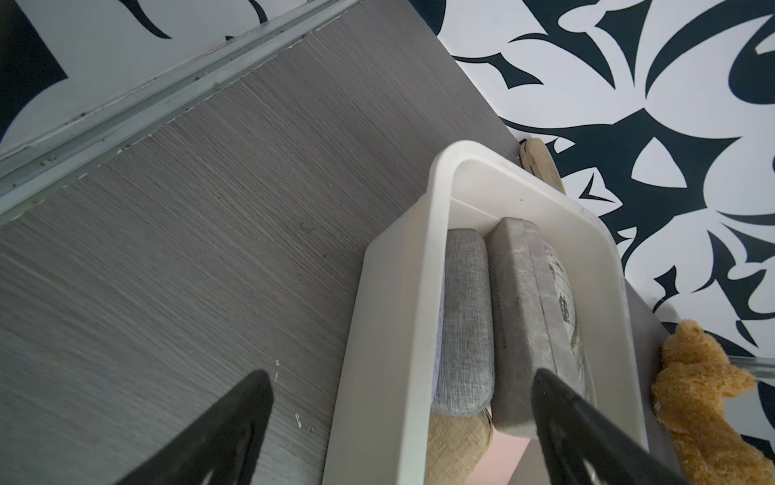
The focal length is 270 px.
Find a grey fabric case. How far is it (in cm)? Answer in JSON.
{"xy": [466, 366], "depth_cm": 19.6}
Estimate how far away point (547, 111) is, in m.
0.517
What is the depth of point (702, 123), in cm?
42.9
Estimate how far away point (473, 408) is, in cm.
18.8
